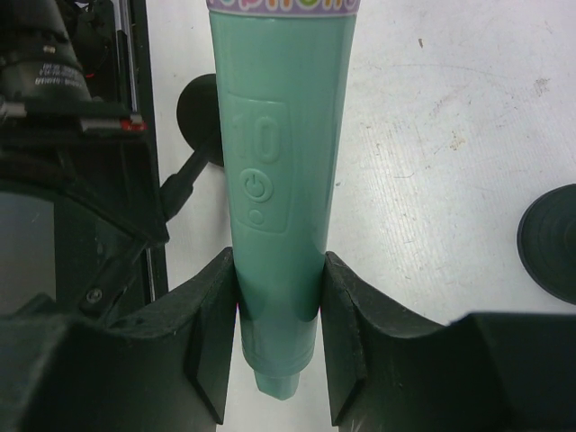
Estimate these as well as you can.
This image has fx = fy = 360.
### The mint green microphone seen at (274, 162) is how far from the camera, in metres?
0.088 metres

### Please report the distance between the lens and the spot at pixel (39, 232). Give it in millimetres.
494 millimetres

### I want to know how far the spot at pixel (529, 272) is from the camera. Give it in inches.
12.5 inches

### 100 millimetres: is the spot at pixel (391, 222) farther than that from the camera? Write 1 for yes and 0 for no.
1

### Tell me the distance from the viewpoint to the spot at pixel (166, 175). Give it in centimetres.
45.4 centimetres

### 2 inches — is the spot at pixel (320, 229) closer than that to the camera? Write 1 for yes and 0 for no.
0

